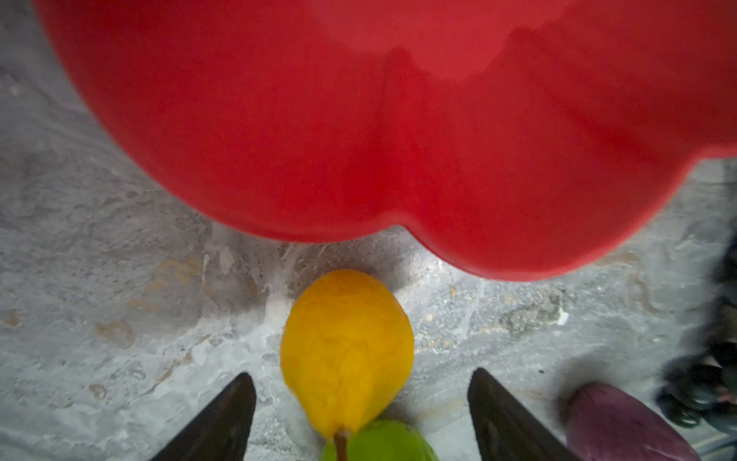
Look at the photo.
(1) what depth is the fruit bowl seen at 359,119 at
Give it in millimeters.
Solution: The fruit bowl seen at 359,119 sits about 89 millimeters away.
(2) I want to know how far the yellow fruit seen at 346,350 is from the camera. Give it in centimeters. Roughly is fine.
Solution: It's about 8 centimeters away.
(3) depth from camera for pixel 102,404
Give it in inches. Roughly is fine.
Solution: That's 5 inches.
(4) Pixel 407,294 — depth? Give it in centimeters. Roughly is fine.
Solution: Estimated at 13 centimeters.
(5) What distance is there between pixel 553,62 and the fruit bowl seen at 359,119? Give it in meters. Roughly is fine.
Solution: roughly 0.08 meters
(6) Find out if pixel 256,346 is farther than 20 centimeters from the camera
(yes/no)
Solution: No.
